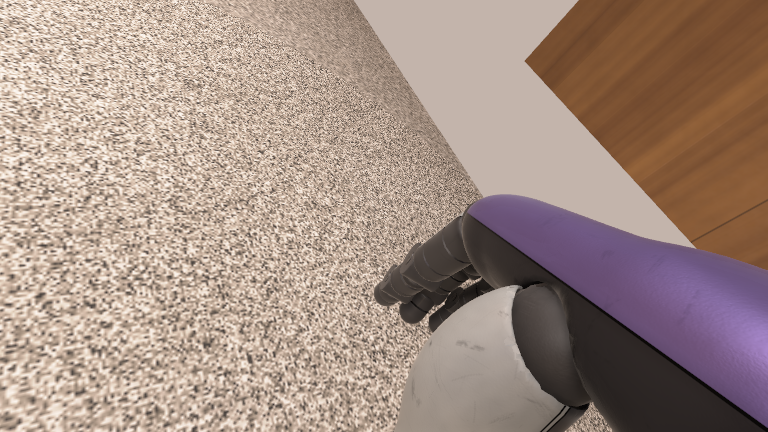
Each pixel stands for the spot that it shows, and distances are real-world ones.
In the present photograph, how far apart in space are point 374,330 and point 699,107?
397.5 cm

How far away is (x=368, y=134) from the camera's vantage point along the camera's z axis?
1.393 m

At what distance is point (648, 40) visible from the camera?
11.986 feet

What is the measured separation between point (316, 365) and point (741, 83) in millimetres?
4197

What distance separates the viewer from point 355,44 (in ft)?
6.158

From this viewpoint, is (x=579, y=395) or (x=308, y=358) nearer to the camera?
(x=579, y=395)

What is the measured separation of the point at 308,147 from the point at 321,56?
63.7 cm

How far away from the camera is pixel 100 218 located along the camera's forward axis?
0.675 metres

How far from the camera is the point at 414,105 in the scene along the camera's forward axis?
180.9 centimetres

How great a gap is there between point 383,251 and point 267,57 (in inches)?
32.79

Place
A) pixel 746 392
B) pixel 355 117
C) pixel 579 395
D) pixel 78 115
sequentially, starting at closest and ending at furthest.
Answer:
pixel 746 392 < pixel 579 395 < pixel 78 115 < pixel 355 117

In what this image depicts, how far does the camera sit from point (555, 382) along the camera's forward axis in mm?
112

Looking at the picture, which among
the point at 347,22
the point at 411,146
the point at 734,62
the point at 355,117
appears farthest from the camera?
the point at 734,62

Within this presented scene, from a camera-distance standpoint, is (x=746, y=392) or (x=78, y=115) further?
(x=78, y=115)

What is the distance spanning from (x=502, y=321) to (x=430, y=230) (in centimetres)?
111.2

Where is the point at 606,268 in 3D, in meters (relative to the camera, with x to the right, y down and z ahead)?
(0.063, 0.015, 0.107)

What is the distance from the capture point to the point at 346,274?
2.995ft

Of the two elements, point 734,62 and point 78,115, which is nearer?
point 78,115

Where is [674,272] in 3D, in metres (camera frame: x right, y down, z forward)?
(0.072, 0.014, 0.093)

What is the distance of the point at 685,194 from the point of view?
342.3 centimetres

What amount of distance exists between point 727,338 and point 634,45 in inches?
185.71

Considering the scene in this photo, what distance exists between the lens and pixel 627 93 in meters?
3.781

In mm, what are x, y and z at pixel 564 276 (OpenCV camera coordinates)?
(56, 19, 118)
